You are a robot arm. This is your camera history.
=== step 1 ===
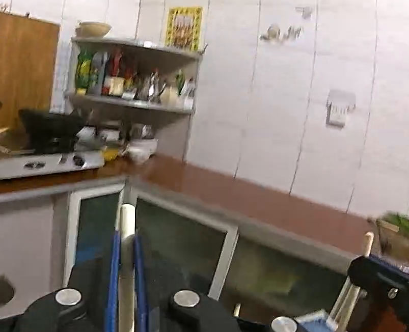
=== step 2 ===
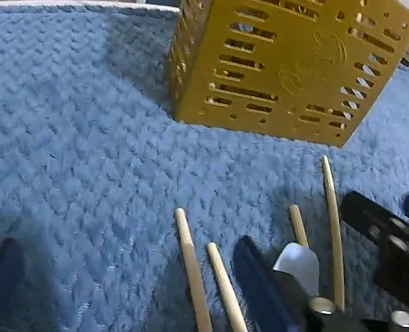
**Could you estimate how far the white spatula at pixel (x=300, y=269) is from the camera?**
0.5 feet or so.

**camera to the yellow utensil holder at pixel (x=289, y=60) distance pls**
The depth is 0.6 feet.

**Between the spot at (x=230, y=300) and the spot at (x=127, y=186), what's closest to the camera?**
The spot at (x=230, y=300) is nearer.

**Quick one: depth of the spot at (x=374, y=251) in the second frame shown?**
Estimated at 0.6 feet.

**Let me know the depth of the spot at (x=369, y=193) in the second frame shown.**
Depth: 0.7 feet.

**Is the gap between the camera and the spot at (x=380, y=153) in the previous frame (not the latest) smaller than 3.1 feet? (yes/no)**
no

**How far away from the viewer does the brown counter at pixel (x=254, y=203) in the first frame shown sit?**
Approximately 4.4 feet.

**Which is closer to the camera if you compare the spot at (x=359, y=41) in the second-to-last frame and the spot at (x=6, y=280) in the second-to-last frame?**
I'd say the spot at (x=6, y=280) in the second-to-last frame.

